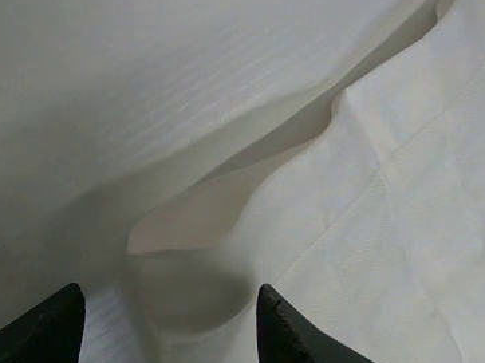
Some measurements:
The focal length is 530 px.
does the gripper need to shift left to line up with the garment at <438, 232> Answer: No
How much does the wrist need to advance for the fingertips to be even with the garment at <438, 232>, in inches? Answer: The garment at <438, 232> is 3 in ahead.
